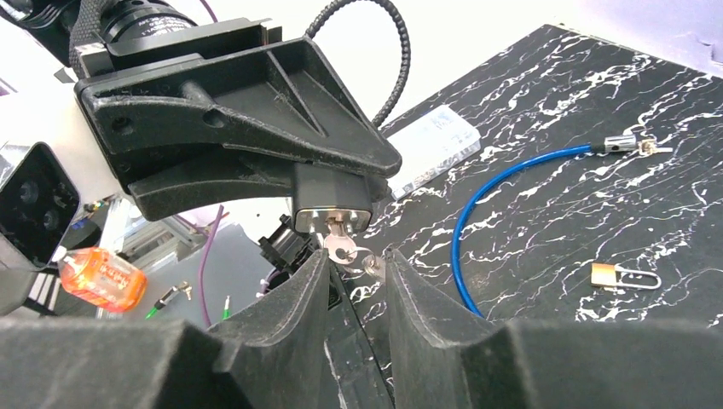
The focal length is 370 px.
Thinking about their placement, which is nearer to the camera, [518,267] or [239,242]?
[518,267]

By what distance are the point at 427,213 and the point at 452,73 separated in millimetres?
416

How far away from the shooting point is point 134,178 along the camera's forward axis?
170 millimetres

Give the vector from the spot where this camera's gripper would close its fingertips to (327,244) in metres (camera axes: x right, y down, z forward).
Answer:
(-0.012, -0.004, 0.002)

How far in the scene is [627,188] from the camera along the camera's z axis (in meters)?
0.54

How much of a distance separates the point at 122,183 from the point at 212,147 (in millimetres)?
43

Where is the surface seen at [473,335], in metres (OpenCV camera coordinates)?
(0.021, 0.023, 0.068)

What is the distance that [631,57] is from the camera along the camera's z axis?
0.70 metres

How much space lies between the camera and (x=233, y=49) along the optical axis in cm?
17.6

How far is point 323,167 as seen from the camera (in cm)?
16.2

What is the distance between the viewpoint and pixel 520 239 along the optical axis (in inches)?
22.09

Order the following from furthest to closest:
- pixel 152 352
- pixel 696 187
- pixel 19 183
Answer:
1. pixel 696 187
2. pixel 19 183
3. pixel 152 352

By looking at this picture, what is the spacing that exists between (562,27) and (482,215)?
0.55m

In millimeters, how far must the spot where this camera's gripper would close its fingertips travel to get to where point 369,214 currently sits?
19

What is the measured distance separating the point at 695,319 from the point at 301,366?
52.4 cm

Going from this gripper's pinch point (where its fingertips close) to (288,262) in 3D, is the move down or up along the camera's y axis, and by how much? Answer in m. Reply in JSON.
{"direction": "down", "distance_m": 0.068}

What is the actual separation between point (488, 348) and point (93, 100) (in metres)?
0.15

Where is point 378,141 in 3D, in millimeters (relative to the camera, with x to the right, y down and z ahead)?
(7, -30, 167)

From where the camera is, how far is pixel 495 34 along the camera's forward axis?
878 mm

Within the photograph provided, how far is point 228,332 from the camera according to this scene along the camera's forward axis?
0.07m

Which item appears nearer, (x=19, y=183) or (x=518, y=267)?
(x=19, y=183)

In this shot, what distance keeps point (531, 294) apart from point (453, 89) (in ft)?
1.75

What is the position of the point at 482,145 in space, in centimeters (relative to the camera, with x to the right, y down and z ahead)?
(23.2, -12.2, 71.4)

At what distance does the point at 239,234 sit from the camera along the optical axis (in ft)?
2.79

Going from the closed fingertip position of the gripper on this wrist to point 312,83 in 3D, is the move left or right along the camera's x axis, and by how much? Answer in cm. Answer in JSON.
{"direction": "left", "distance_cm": 2.3}

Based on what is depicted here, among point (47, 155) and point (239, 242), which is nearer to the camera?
point (47, 155)

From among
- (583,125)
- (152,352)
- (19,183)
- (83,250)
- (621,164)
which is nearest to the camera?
(152,352)
